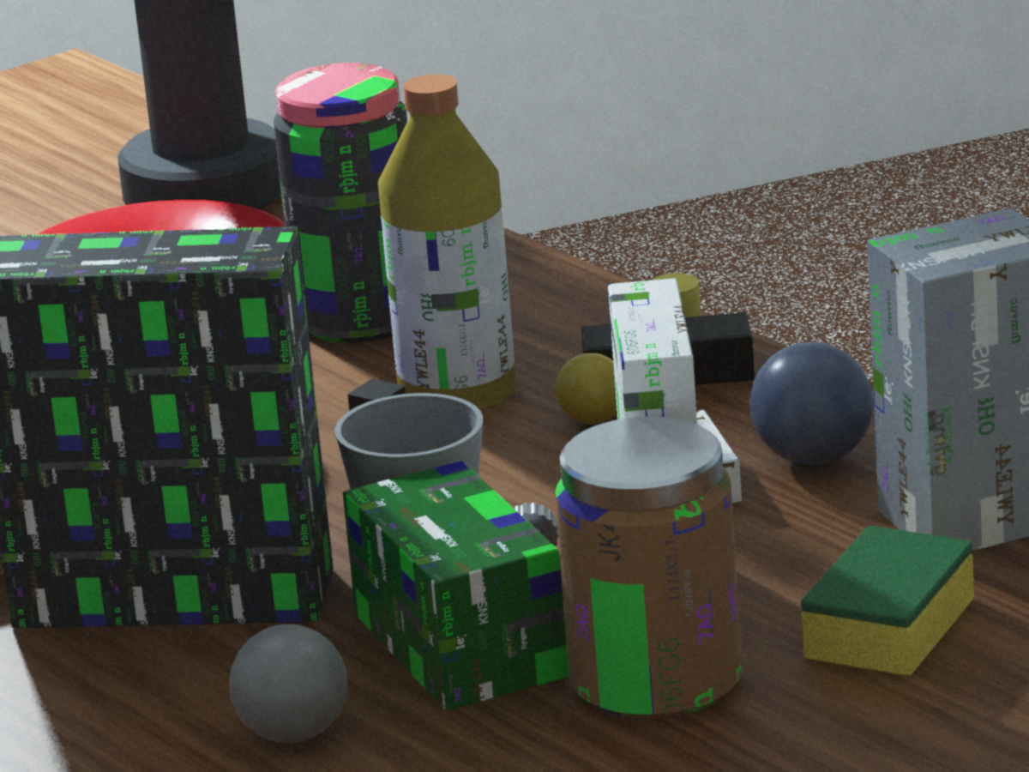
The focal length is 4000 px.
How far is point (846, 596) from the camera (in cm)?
195.8
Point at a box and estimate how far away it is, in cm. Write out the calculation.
Pixel: (159, 431)
Edge pixels: (156, 231), (169, 625)
Size in pixels = √((169 − 156)² + (625 − 231)²) = 394 px
Physical size ≈ 20.4 cm
Distance = focal length × physical size ÷ size in pixels = 4000 × 20.4 ÷ 394 = 207.1 cm
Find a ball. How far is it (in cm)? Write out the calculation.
Pixel: (288, 684)
Edge pixels: (288, 624), (288, 742)
Size in pixels = 742 − 624 = 118 px
Physical size ≈ 5.6 cm
Distance = focal length × physical size ÷ size in pixels = 4000 × 5.6 ÷ 118 = 189.8 cm
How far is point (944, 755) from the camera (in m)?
1.877
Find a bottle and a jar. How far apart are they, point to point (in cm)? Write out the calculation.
Bottle: at (446, 254), depth ≈ 223.0 cm
Jar: at (339, 191), depth ≈ 232.5 cm
Offset across the image ≈ 7.5 cm
Depth offset = 232.5 − 223.0 = 9.5 cm
Straight-line distance = √(offset across the image² + depth offset²) = √(7.5² + 9.5²) = 12.1 cm
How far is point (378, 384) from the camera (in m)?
2.256
